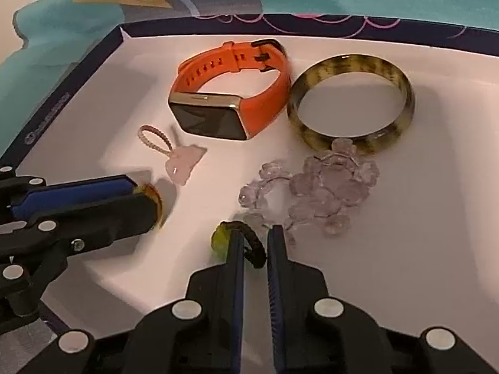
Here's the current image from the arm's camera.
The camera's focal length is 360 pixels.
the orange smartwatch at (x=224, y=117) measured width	0.061 m.
